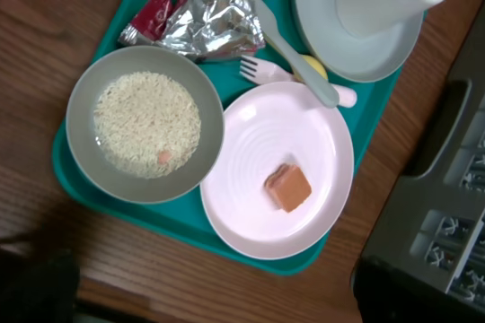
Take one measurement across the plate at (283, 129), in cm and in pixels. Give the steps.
True span: about 18.5 cm
Edges: (251, 257), (308, 88)
Span in pixels = sqrt((308 - 251)^2 + (257 - 88)^2) = 178 px
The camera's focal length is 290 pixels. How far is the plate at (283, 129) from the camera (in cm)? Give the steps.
Distance = focal length * true span / span in pixels = 290 * 18.5 / 178 = 30.1 cm
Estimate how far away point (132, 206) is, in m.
0.268
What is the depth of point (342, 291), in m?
0.389
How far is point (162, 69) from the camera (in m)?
0.255
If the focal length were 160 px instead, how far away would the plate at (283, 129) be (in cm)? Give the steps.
Distance = focal length * true span / span in pixels = 160 * 18.5 / 178 = 16.6 cm
